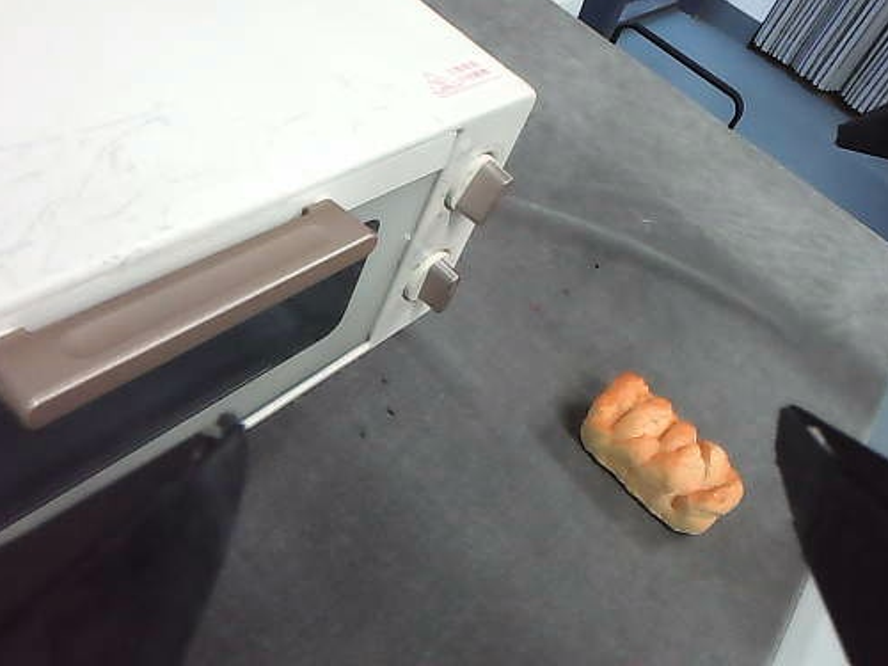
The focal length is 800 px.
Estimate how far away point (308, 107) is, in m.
0.33
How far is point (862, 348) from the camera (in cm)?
73.9
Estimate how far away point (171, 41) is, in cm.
32.4
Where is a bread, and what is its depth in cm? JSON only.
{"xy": [681, 475], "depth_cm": 48.5}
